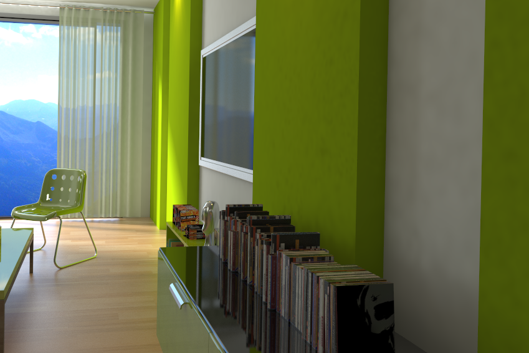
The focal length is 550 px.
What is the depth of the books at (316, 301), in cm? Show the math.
Edges: (359, 266), (307, 340)
Physical span: about 23.8 cm
Span in the image = sqrt((359 - 307)^2 + (340 - 266)^2) = 90 px
Depth = focal length * physical span / span in the image = 550 * 23.8 / 90 = 145.4 cm
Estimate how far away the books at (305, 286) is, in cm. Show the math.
Edges: (333, 257), (293, 324)
Physical span: about 22.1 cm
Span in the image = sqrt((333 - 293)^2 + (324 - 257)^2) = 78 px
Depth = focal length * physical span / span in the image = 550 * 22.1 / 78 = 155.8 cm
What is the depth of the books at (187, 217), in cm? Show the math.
Edges: (183, 204), (183, 231)
Physical span: about 20.7 cm
Span in the image = 231 - 204 = 27 px
Depth = focal length * physical span / span in the image = 550 * 20.7 / 27 = 421.7 cm
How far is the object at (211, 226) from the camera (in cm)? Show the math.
Edges: (210, 201), (210, 245)
Physical span: about 28.8 cm
Span in the image = 245 - 201 = 44 px
Depth = focal length * physical span / span in the image = 550 * 28.8 / 44 = 360.0 cm
